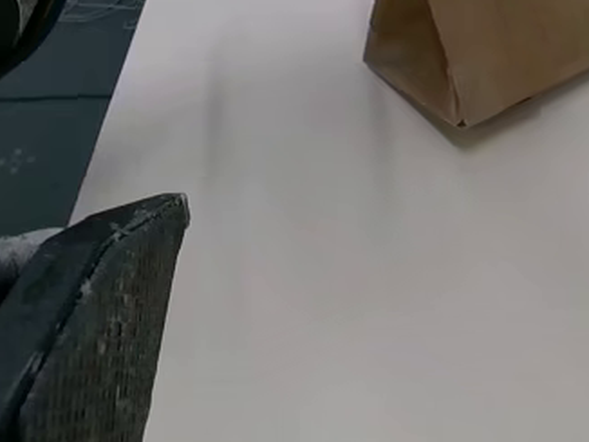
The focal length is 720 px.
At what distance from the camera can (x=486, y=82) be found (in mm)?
366

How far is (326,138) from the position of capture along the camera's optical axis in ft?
1.27

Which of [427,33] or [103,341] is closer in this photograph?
[103,341]

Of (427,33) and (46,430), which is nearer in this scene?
(46,430)

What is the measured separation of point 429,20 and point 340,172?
0.10 meters

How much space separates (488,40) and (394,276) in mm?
137

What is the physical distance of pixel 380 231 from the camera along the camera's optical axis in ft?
1.12

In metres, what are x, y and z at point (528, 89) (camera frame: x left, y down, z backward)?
(-0.130, -0.073, -0.382)

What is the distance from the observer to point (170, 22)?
1.577ft

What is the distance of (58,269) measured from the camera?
76mm

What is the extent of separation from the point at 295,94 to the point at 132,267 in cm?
34.2

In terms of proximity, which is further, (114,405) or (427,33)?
(427,33)

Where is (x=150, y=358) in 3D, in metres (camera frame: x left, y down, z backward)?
(0.017, 0.017, -0.091)

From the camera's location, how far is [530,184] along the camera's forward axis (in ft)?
1.16

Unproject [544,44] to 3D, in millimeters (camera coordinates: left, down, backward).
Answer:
(-139, -98, -378)

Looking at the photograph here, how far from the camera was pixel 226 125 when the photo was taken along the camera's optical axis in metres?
0.40

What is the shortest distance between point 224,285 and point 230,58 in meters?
0.18

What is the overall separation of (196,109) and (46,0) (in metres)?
0.11

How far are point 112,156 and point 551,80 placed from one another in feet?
0.81

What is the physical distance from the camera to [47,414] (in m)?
0.07

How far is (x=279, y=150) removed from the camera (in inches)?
15.13
